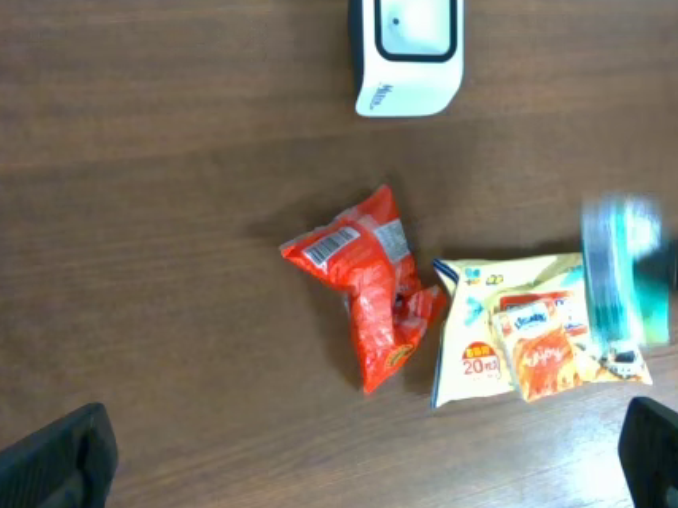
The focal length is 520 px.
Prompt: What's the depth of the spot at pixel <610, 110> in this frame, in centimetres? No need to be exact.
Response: Looks like 55 centimetres.

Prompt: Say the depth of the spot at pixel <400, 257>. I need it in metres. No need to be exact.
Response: It's 0.43 metres away.

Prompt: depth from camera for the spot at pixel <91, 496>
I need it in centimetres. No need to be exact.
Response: The depth is 9 centimetres.

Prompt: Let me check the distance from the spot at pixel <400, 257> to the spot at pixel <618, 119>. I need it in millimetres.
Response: Best guess: 324 millimetres.

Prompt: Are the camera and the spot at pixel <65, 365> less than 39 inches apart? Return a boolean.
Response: True

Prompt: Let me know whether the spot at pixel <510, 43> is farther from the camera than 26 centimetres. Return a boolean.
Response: True

